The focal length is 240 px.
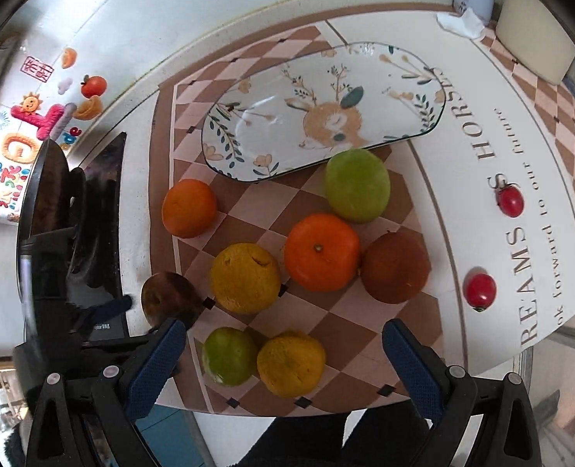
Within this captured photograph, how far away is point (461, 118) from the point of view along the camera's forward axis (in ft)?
0.65

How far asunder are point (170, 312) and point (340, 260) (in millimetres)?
168

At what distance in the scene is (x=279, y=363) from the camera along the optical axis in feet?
0.54

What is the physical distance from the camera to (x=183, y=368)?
0.25 metres

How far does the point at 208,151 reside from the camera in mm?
252

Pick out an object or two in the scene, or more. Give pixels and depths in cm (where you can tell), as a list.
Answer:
- green apple (357, 184): 17.3 cm
- green fruit (229, 355): 18.8 cm
- deer plate (245, 131): 26.4 cm
- beige utensil holder (533, 39)
- brown fruit (395, 268): 15.7 cm
- pan (52, 220)

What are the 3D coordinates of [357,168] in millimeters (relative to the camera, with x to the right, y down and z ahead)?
(53, -50, 175)

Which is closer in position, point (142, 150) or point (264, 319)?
point (264, 319)

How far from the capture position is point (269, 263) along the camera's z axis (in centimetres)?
19.6

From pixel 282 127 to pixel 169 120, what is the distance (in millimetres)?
218

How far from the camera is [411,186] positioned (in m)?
0.21

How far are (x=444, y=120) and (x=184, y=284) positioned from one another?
33.5 cm

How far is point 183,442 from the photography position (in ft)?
2.69

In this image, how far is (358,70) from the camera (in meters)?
0.23

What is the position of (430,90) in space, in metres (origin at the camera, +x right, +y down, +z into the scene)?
(0.156, -0.161, 0.194)

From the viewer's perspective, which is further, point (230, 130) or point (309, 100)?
point (230, 130)

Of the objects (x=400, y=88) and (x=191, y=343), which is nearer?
(x=400, y=88)

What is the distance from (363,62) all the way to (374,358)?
1.087 feet
